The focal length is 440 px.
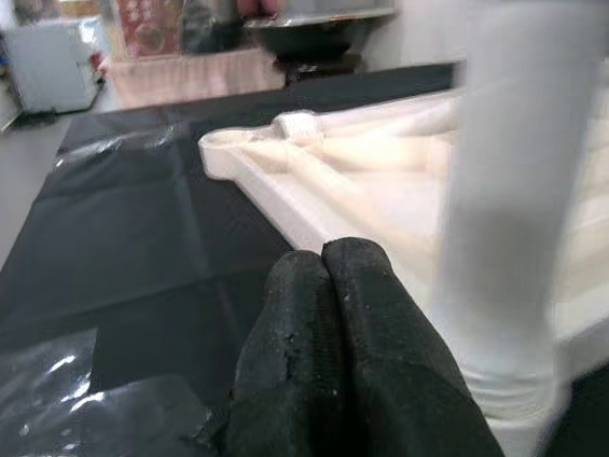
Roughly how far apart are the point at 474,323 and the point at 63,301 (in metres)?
0.248

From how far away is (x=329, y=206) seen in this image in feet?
1.060

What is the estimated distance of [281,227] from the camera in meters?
0.326

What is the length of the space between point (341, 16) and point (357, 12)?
55mm

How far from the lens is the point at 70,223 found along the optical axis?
14.60 inches

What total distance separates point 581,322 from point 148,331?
0.217m

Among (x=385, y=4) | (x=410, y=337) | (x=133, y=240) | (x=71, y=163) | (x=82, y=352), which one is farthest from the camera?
(x=385, y=4)

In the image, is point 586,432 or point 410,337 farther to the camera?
point 586,432

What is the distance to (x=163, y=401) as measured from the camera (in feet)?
0.675

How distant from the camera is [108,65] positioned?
3.800ft

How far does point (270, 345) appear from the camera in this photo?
0.217 feet

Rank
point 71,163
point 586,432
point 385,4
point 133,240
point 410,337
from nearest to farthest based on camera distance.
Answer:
point 410,337
point 586,432
point 133,240
point 71,163
point 385,4

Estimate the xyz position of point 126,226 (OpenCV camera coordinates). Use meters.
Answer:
(-0.146, -0.001, 0.361)

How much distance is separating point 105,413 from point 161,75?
115.8 cm

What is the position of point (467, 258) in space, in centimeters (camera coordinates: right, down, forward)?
(5.2, 0.9, 14.2)

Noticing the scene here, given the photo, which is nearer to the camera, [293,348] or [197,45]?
[293,348]

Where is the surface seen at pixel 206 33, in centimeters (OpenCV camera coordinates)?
(-27.5, -54.7, 122.1)

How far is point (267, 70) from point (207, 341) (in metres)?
1.160

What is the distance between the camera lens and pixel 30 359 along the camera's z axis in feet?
0.773

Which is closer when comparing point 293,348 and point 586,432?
point 293,348

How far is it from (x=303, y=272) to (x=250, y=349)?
0.059ft

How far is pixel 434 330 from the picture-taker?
0.068 meters

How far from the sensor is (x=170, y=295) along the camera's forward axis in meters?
0.277
